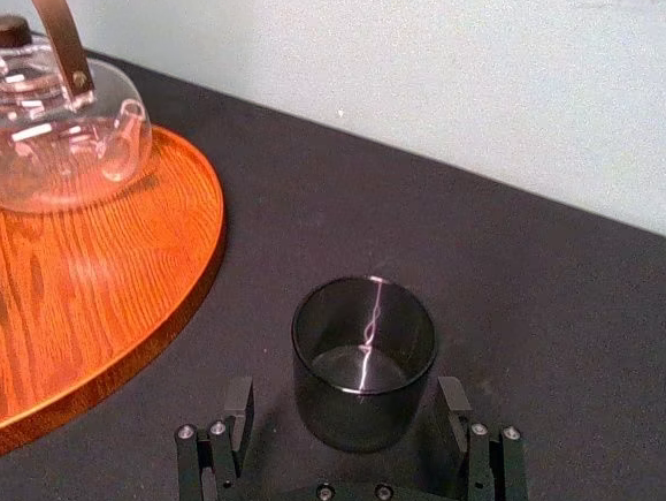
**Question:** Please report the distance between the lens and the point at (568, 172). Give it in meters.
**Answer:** 0.371 metres

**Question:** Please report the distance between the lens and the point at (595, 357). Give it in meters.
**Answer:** 0.263 metres

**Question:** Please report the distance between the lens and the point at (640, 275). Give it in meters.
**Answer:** 0.315 metres

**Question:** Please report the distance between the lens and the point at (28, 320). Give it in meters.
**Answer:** 0.266 metres

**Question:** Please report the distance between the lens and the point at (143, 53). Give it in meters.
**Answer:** 0.556 metres

